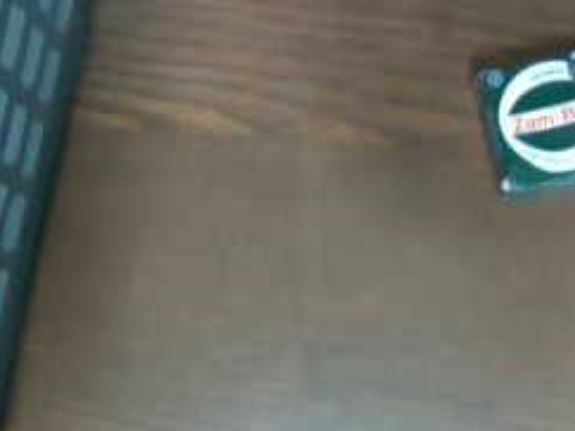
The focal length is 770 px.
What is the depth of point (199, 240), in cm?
40.5
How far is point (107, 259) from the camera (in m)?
0.41
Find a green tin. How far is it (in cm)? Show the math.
Pixel: (547, 105)
Opposite edges: (537, 57), (567, 186)
Size in pixels = √((567 - 537)² + (186 - 57)²) = 132 px
Real size ≈ 6.6 cm
Distance = focal length · real size / size in pixels = 770 · 6.6 / 132 = 38.5 cm
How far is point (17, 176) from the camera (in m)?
0.35
